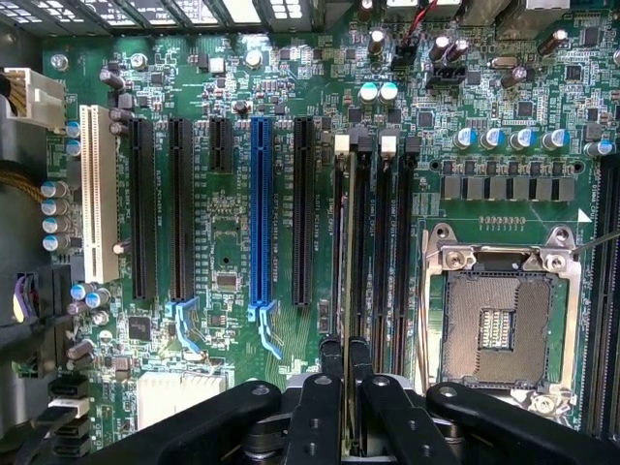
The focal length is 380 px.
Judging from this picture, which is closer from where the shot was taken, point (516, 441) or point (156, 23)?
point (516, 441)

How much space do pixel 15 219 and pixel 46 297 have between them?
0.04m

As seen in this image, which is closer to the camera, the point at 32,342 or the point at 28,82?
the point at 32,342

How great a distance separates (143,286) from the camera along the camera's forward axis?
0.630 ft

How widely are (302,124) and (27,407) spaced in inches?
8.04

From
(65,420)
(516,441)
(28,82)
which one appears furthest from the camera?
(65,420)

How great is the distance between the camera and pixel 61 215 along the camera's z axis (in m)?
0.19

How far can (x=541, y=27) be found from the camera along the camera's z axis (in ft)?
0.54

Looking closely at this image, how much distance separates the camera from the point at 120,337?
0.20 m

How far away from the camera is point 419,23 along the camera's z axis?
6.99 inches

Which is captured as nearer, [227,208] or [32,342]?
[32,342]

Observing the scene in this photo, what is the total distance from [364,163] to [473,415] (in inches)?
4.59

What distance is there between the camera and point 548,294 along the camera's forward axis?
18.3 cm

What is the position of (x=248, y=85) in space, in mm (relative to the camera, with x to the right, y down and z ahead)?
(-30, -74, 187)

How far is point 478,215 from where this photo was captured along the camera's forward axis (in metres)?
0.18

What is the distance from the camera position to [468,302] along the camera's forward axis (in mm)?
186

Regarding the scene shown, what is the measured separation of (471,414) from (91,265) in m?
0.18

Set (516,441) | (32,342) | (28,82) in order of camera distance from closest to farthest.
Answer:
(516,441), (32,342), (28,82)

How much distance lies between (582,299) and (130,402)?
23.9cm

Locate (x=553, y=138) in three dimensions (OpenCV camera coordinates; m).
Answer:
(0.111, -0.045, 0.172)

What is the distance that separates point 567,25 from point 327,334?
185mm

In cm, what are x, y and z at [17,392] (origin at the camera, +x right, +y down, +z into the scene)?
(-15.1, 8.1, 19.5)

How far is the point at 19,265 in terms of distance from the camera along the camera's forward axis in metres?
0.19
